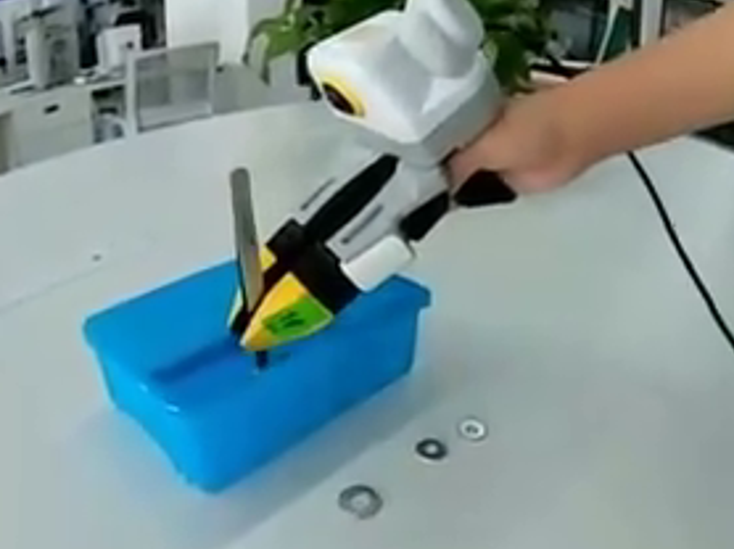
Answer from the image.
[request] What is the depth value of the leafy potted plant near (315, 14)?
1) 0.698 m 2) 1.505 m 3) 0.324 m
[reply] 1)
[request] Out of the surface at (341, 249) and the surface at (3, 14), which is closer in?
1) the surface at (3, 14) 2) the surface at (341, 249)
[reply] 2)
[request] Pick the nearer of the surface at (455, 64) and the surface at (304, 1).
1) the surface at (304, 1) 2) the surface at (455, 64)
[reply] 2)
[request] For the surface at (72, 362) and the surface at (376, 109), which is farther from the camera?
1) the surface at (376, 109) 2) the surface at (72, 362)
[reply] 2)
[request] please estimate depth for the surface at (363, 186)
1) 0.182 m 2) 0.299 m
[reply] 2)
